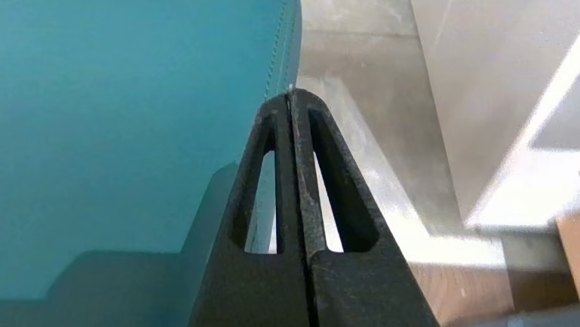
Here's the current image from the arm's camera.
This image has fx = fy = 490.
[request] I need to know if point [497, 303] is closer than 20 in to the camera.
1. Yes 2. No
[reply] 2
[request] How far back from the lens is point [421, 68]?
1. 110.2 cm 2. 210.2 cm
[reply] 1
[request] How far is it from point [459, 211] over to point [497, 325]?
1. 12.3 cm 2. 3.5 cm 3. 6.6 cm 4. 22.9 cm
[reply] 4
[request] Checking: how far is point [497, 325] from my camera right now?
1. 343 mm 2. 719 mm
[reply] 2
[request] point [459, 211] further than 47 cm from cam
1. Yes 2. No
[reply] 1
